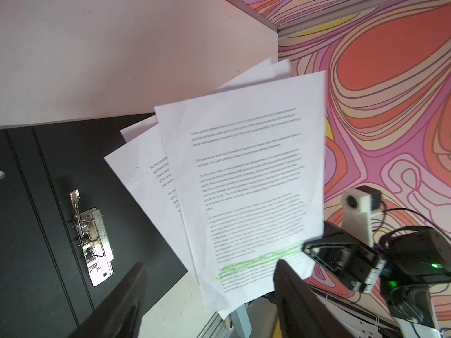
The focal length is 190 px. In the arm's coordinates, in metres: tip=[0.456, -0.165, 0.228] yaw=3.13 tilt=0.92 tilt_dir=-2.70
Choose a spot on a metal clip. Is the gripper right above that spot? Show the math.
Metal clip: pixel (88, 226)
Where the gripper would land: (74, 200)
Offset right in the picture: about 0.017 m
Offset up in the picture: about -0.037 m
Picture right, in the arm's axes = (cos(yaw), sin(yaw)) = (cos(3.13), sin(3.13)) = (-1.000, 0.012)
Picture up, in the arm's axes = (-sin(yaw), cos(yaw)) = (-0.012, -1.000)
Move = offset right * picture right + offset up * picture up = 0.017 * (-1.000, 0.012) + (-0.037) * (-0.012, -1.000) = (-0.017, 0.037) m
Goal = tip + move = (0.456, -0.165) + (-0.017, 0.037) = (0.439, -0.128) m
Distance to move = sqrt((-0.017)^2 + 0.037^2) = 0.041 m
Lined up (within 0.02 m)? 0.041 >= 0.02, so no
